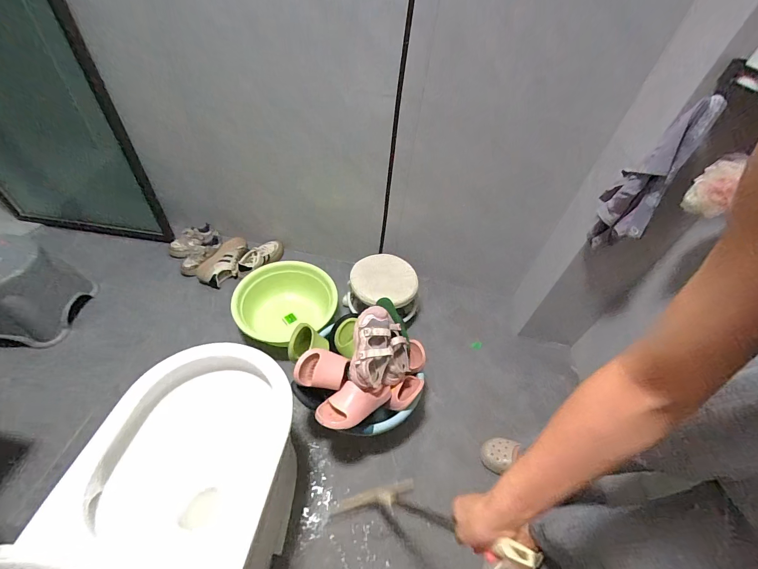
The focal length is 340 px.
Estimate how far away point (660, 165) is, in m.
0.772
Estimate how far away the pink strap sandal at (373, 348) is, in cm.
96.8
